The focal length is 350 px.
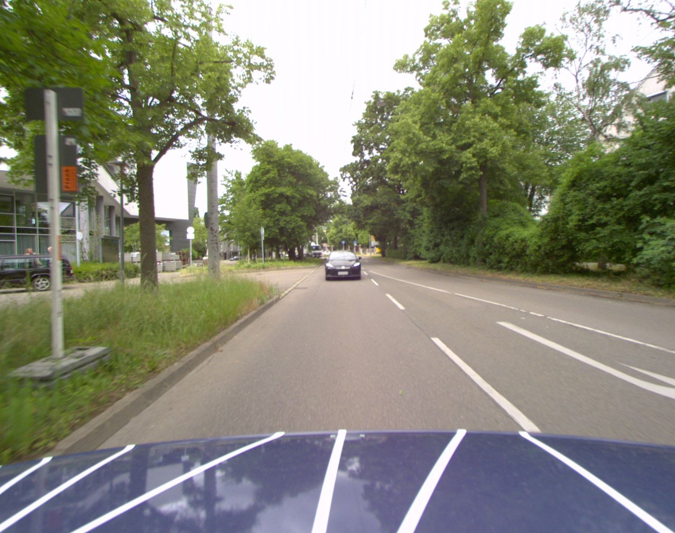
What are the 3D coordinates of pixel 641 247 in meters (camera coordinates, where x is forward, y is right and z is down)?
(9.64, 8.43, -0.54)

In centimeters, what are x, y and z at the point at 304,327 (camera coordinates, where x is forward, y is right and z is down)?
(773, -70, 133)

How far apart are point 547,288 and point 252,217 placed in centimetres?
2116

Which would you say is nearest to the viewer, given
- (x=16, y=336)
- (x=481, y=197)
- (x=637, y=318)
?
(x=16, y=336)

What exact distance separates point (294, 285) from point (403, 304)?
7.16m

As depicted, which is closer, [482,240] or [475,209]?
[482,240]

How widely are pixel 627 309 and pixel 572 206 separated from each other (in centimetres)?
421

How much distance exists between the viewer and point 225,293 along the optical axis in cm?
849

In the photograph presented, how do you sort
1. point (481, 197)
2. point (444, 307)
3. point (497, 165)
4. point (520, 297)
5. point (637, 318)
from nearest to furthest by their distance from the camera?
point (637, 318)
point (444, 307)
point (520, 297)
point (497, 165)
point (481, 197)

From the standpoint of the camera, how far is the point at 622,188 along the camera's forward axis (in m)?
10.3

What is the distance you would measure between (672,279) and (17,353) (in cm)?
1271

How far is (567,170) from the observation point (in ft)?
43.2

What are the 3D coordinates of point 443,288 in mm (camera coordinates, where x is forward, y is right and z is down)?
(14503, 4400, 878)

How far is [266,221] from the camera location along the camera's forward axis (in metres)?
30.5

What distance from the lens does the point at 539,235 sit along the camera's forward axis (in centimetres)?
1399

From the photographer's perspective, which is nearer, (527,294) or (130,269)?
(527,294)

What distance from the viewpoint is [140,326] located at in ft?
18.7

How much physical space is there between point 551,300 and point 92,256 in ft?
73.5

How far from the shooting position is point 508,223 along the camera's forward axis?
16.2m

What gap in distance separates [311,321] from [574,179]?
33.7 feet

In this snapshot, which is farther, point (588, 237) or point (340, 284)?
point (340, 284)

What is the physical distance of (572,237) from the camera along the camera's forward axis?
39.6ft

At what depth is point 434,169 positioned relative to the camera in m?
15.2
